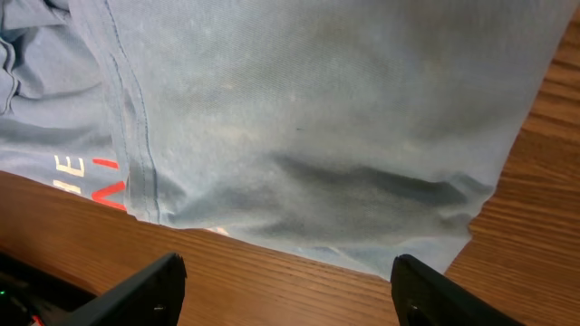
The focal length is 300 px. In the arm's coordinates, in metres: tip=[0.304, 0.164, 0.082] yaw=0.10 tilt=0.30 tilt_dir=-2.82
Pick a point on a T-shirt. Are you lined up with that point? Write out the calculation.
T-shirt: at (296, 125)
Spot straight below the gripper: (331, 157)
Offset right in the picture ≈ -0.020 m
Offset up in the picture ≈ 0.018 m
Picture right, in the arm's axes = (cos(yaw), sin(yaw)) = (cos(0.10), sin(0.10)) = (0.995, 0.100)
Picture up, in the arm's axes = (-sin(yaw), cos(yaw)) = (-0.100, 0.995)
Move = offset right × picture right + offset up × picture up = -0.020 × (0.995, 0.100) + 0.018 × (-0.100, 0.995) = (-0.022, 0.016) m
Goal = tip + move = (0.304, 0.164) + (-0.022, 0.016) = (0.282, 0.180) m
Length of the move = √((-0.022)² + 0.016²) = 0.027 m
Lined up (within 0.02 m)? 0.027 ≥ 0.02, so no
